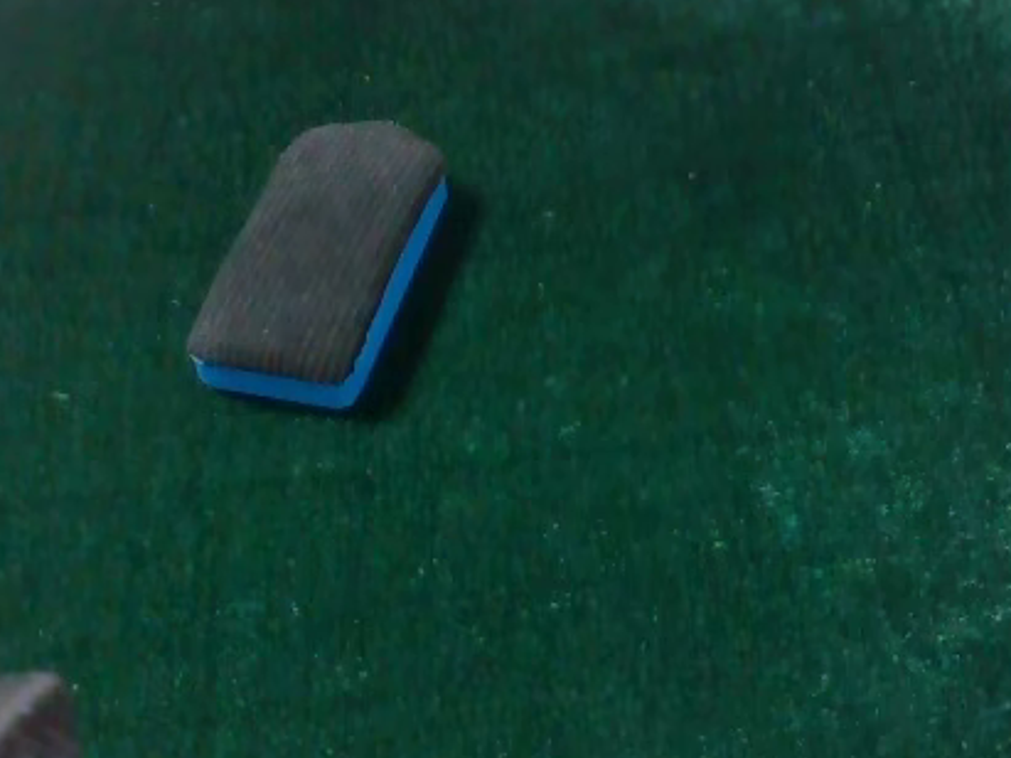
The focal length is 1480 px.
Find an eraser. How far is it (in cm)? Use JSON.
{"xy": [318, 267], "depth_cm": 48.4}
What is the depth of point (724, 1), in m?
0.617
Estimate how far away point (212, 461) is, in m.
0.469
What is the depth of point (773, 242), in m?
0.526
